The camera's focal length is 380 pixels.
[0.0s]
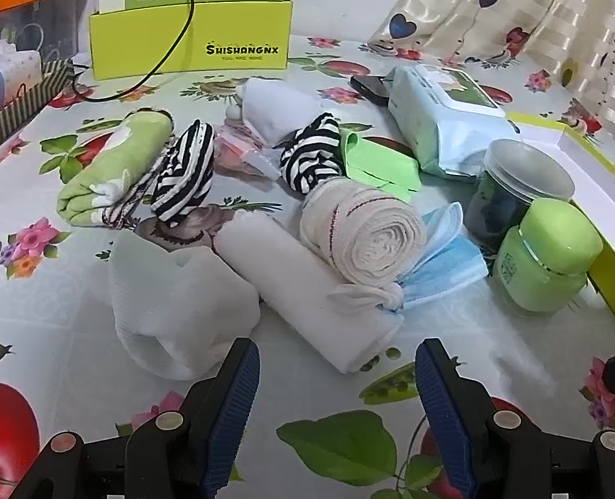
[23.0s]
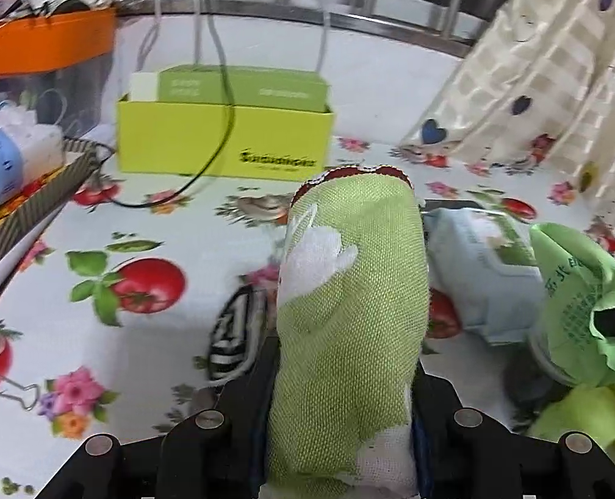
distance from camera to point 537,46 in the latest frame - 473 millimetres.
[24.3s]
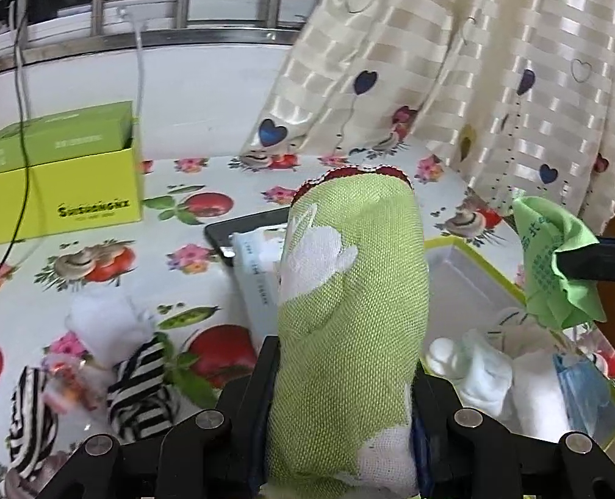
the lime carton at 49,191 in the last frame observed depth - 364 millimetres.
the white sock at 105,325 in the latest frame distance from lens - 242 millimetres.
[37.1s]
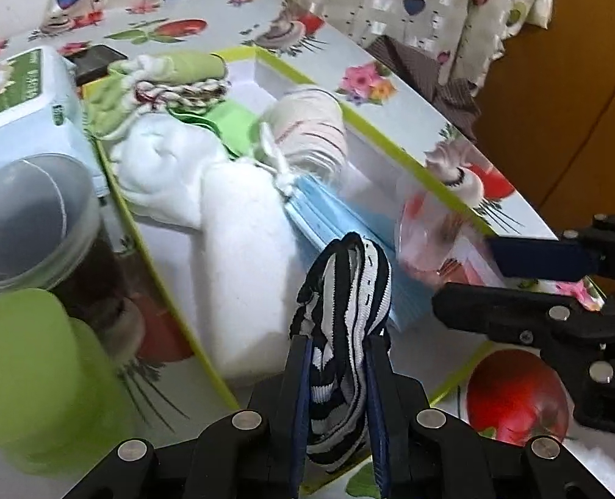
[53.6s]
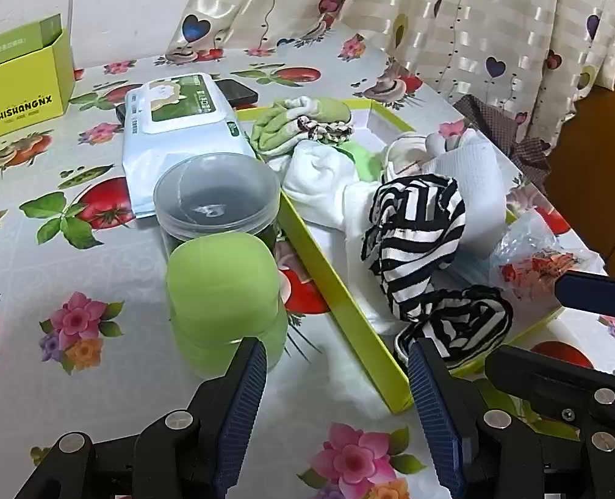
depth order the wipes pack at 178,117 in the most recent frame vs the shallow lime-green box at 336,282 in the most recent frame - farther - The wipes pack.
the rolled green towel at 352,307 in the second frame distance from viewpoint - 93 millimetres.
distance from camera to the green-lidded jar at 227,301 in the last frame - 145 millimetres.
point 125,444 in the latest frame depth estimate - 74 millimetres.
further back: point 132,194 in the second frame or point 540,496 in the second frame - Point 132,194 in the second frame.
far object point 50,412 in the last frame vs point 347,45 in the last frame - Point 347,45 in the last frame.
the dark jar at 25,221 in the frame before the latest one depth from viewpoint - 118 millimetres.
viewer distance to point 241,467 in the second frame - 68 millimetres.
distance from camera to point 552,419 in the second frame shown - 190 millimetres.
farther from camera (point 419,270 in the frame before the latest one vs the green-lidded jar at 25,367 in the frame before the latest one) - Point 419,270 in the frame before the latest one.
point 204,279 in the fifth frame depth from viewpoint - 151 millimetres.
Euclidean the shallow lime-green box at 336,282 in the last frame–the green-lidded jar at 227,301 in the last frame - 69 millimetres.
